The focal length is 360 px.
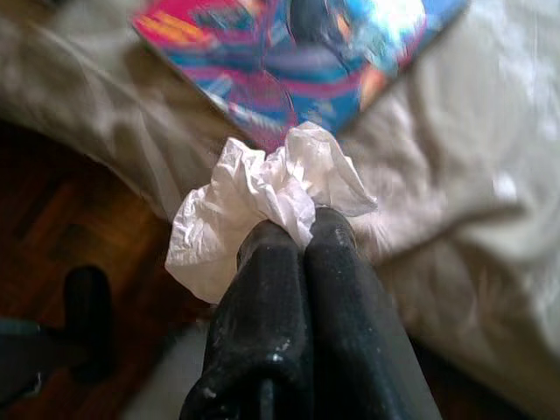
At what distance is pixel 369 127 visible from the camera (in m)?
0.211

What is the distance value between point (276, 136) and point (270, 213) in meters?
0.131

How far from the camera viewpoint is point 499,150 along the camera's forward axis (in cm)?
22.6

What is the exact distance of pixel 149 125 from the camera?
0.739 feet

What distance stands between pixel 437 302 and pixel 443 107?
13.9cm

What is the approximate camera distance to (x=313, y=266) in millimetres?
64

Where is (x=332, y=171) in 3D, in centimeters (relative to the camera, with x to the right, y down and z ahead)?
(1.7, -1.0, 10.4)

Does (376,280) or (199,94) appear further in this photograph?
(199,94)

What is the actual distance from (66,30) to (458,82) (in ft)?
0.834

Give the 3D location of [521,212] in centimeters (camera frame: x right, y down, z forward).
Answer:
(16.2, 0.5, 22.6)

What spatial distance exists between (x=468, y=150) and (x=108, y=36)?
23.7 centimetres

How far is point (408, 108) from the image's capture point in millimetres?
218

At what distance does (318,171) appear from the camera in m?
0.104

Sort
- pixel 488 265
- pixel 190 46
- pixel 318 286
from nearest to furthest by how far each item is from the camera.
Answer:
pixel 318 286 → pixel 190 46 → pixel 488 265

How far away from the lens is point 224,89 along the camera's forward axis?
0.206 m

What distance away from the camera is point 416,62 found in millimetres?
224

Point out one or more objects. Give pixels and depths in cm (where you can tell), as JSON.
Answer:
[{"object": "comic book", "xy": [297, 52], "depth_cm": 20.8}, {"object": "crumpled white tissue", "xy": [255, 206]}]

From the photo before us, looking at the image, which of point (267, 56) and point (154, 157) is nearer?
point (267, 56)
